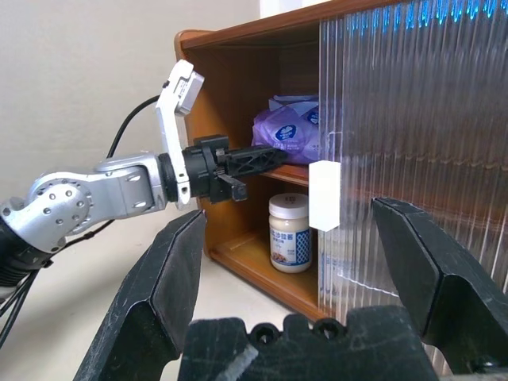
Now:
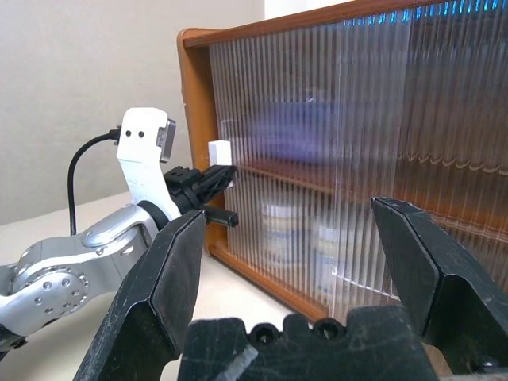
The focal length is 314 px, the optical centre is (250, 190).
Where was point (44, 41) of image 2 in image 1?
[42, 49]
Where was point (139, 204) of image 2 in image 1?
moved
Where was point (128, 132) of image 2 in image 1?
moved
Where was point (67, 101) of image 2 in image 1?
[65, 109]
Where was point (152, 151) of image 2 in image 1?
moved
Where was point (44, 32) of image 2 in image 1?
[42, 39]
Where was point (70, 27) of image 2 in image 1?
[67, 35]
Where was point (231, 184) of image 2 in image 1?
moved
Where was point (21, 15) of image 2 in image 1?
[18, 23]
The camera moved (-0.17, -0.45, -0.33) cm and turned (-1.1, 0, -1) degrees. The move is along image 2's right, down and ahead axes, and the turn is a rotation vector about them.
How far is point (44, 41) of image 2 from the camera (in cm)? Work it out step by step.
Match in image 1: (42, 49)
Lens distortion: small
Corrected for the turn = (42, 49) rotated by (1.1, 0, 1) degrees = (43, 38)
Parallax in y = 38 - 41 = -3 px, too small to triangulate
Depth by eye ~ 58.5 cm
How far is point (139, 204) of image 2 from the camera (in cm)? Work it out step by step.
Match in image 1: it moved, so can't triangulate
Depth by eye ~ 26.6 cm
